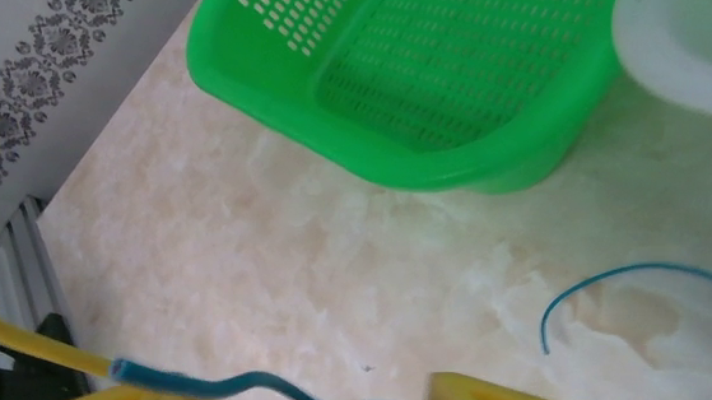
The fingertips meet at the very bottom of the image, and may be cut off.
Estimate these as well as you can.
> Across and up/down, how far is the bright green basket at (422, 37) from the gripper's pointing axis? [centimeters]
8.0 cm right, 2.9 cm up
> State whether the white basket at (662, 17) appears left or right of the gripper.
right
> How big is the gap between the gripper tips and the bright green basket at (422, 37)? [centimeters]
29.8 cm
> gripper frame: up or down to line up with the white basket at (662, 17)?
up
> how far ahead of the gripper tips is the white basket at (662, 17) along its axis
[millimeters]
92 mm
